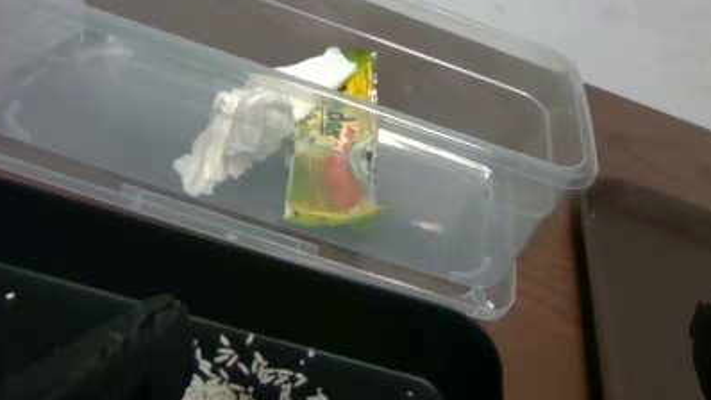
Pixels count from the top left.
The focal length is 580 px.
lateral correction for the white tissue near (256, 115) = left
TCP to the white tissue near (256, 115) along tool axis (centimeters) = 17
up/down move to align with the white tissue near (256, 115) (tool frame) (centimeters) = down: 4
